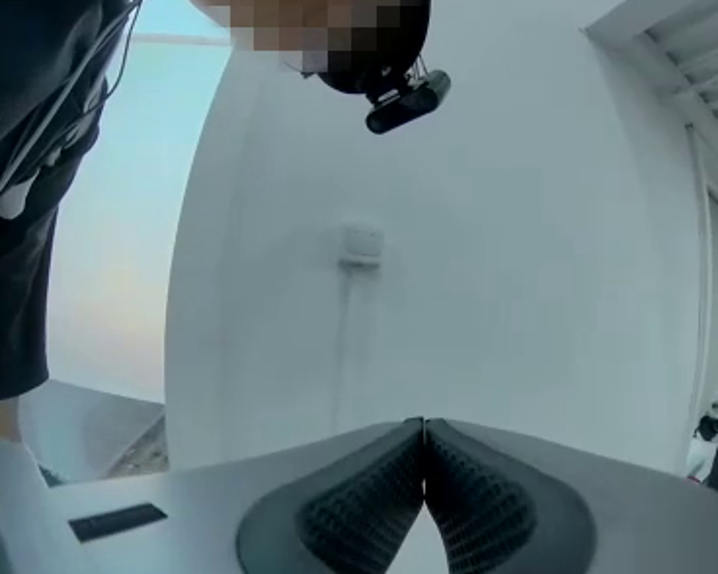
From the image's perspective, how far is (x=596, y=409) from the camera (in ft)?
2.537

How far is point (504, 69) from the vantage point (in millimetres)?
684

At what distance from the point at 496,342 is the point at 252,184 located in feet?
2.215

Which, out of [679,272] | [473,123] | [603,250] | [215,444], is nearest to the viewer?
[215,444]

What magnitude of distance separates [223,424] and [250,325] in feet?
0.717

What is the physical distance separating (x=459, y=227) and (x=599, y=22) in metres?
1.166

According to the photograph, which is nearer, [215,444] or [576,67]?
[215,444]

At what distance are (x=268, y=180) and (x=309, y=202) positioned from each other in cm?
9.6

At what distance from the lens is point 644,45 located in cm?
71.9

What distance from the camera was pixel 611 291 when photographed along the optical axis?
2.549ft

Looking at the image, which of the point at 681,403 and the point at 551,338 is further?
the point at 681,403

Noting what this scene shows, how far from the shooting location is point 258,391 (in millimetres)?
596

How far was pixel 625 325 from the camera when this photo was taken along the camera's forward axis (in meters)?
0.797

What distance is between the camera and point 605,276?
0.768m

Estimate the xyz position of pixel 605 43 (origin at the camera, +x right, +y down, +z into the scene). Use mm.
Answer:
(1020, -1082, 755)

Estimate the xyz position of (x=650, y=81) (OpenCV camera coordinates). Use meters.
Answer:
(1.435, -1.075, 0.835)

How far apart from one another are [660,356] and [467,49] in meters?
1.458

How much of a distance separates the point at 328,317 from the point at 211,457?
0.399 metres

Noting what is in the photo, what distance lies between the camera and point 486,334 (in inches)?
26.88

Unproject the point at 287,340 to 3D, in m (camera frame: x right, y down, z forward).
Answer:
(-0.146, 0.109, 0.606)

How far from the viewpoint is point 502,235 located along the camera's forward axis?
687 mm

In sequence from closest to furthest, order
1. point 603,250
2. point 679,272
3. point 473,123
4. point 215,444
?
point 215,444, point 473,123, point 603,250, point 679,272

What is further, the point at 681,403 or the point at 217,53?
the point at 681,403
